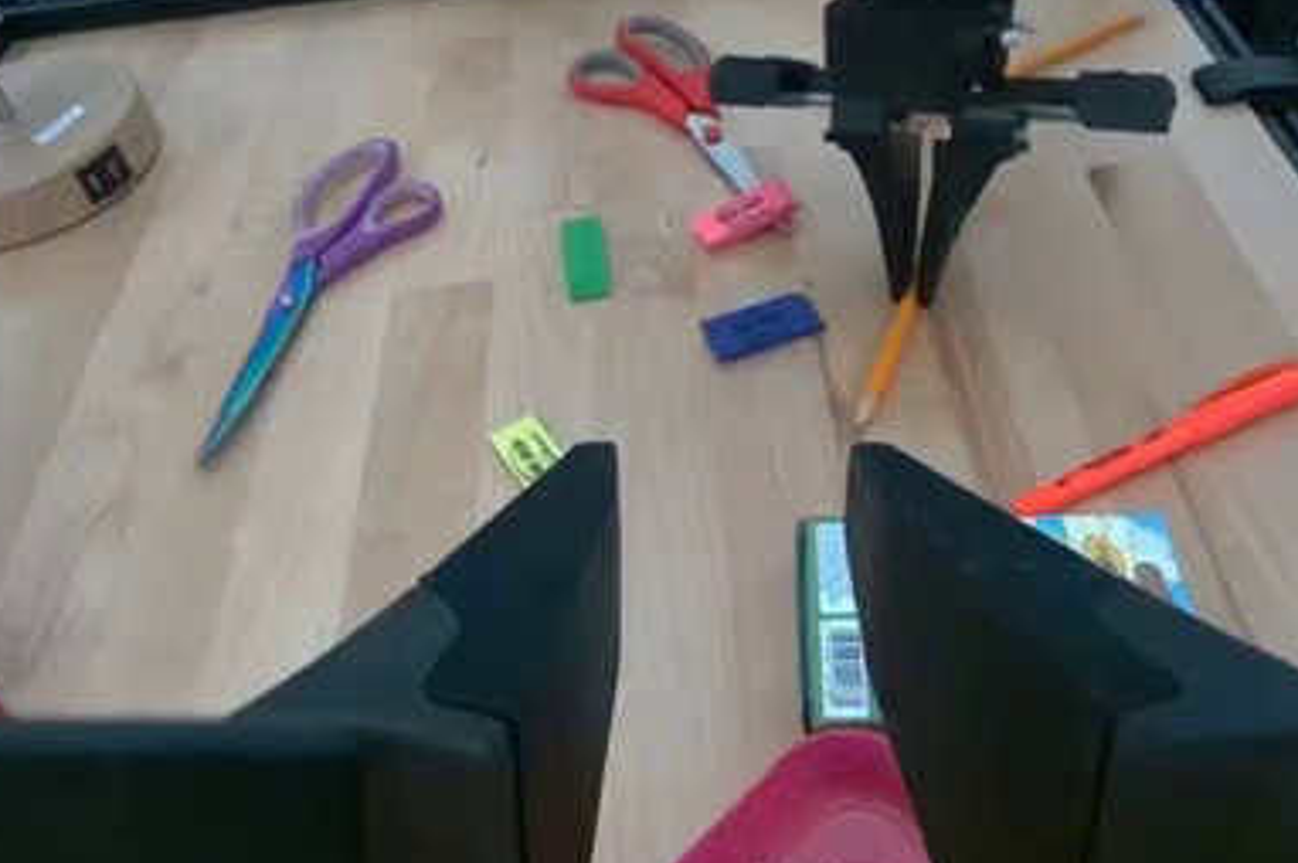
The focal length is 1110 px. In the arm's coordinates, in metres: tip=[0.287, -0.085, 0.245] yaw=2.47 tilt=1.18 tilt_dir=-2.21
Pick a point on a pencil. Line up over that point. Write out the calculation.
Pencil: pixel (888, 348)
Spot straight below the gripper: below the picture
Offset right in the picture ≈ 0.070 m
Offset up in the picture ≈ 0.251 m
Picture right, in the arm's axes = (cos(yaw), sin(yaw)) = (cos(2.47), sin(2.47)) = (-0.783, 0.622)
Picture up, in the arm's axes = (-sin(yaw), cos(yaw)) = (-0.622, -0.783)
Move = offset right × picture right + offset up × picture up = 0.070 × (-0.783, 0.622) + 0.251 × (-0.622, -0.783) = (-0.211, -0.153) m
Goal = tip + move = (0.287, -0.085) + (-0.211, -0.153) = (0.076, -0.238) m
Distance to move = √((-0.211)² + (-0.153)²) = 0.261 m
Lined up to begin with (within 0.02 m)? 0.261 ≥ 0.02, so no
